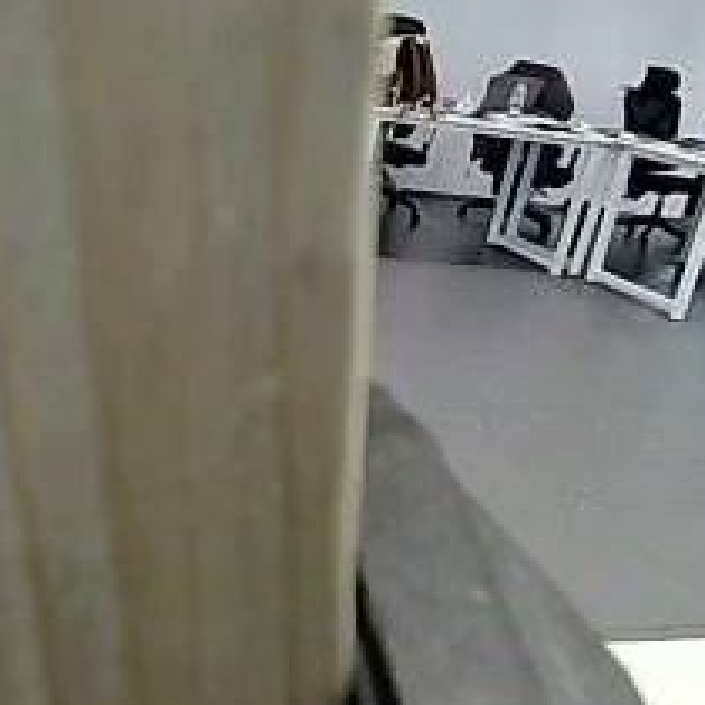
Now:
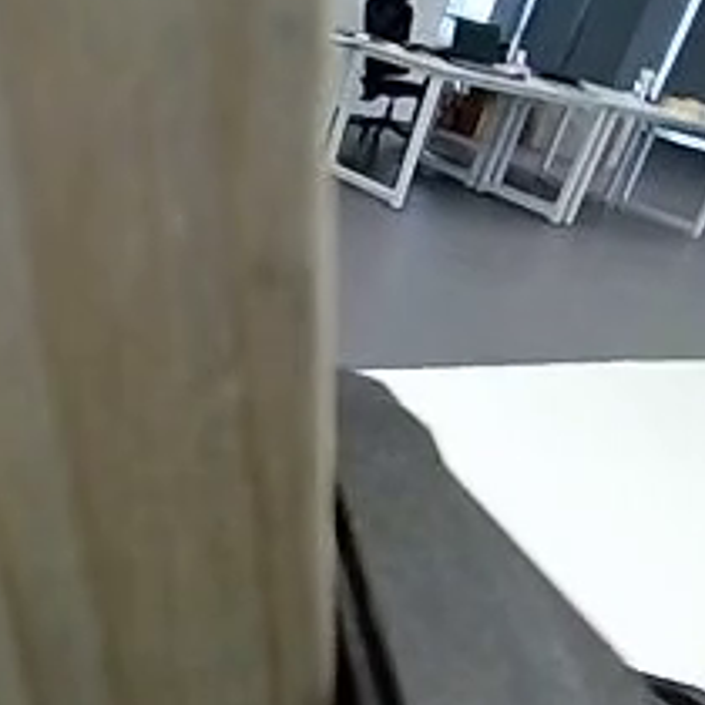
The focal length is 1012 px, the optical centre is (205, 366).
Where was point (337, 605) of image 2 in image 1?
on the gripper
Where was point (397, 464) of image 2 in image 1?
on the gripper
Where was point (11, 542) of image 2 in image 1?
moved
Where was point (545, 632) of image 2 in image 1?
on the gripper
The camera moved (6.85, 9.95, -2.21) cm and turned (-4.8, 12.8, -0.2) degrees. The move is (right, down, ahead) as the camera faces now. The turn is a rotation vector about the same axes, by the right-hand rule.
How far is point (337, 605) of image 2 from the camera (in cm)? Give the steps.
Match in image 1: it moves with the camera, so can't triangulate
Depth by eye ≈ 6.3 cm
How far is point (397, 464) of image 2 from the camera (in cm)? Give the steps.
Match in image 1: it moves with the camera, so can't triangulate
Depth by eye ≈ 7.1 cm
